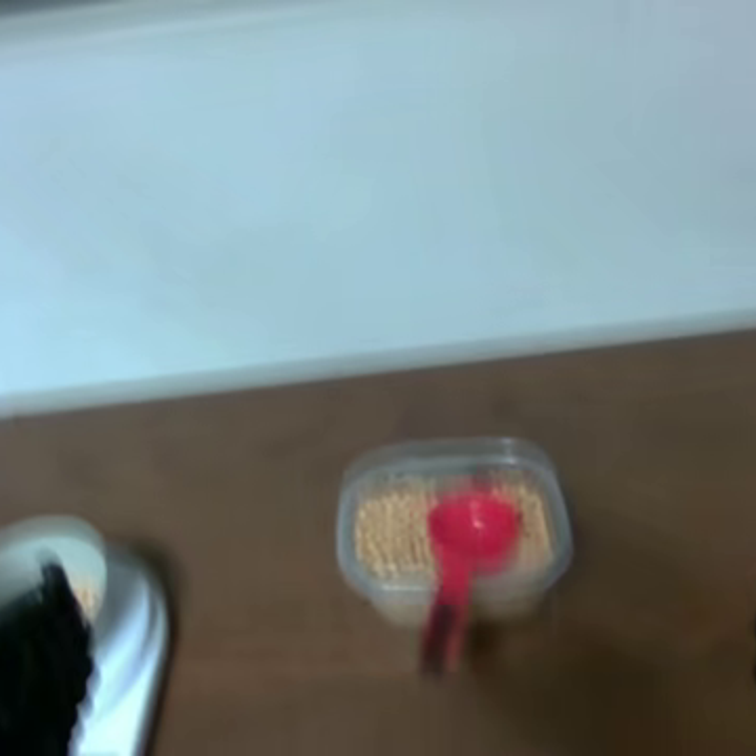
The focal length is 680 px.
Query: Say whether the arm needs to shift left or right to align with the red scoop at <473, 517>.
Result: right
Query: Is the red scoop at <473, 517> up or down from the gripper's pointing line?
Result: down
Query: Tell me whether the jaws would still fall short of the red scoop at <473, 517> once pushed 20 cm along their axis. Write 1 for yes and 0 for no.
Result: 1
